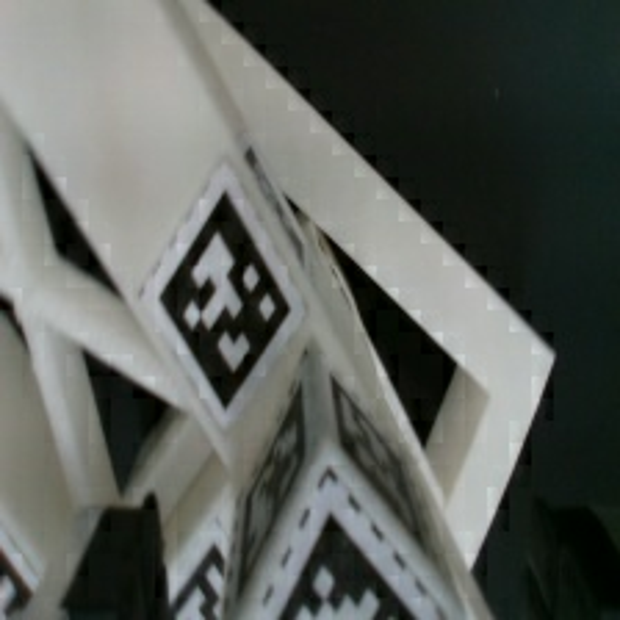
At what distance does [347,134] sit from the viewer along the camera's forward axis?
0.614 feet

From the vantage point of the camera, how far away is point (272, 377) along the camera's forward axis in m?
0.102

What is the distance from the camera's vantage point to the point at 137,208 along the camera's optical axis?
0.311 ft

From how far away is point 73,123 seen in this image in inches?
3.59

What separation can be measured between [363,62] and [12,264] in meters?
0.133

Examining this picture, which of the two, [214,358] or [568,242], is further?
[568,242]

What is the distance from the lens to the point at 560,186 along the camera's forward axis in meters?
0.198

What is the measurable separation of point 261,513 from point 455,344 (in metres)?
0.112

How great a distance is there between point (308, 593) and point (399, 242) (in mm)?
107

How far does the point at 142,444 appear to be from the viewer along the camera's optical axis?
0.202 metres

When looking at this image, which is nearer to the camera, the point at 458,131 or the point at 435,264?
the point at 435,264

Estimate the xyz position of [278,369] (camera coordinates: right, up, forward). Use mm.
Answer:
(-8, -8, 101)

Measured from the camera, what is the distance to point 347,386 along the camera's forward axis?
10.0cm

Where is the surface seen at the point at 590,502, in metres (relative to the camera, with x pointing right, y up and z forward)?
(0.142, -0.057, 0.225)

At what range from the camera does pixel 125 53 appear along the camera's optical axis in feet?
0.296

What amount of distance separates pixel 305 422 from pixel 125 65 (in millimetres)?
55

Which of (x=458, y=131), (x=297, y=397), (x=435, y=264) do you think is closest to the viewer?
(x=297, y=397)

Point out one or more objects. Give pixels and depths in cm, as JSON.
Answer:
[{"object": "chair", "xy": [222, 292], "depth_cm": 9.8}]
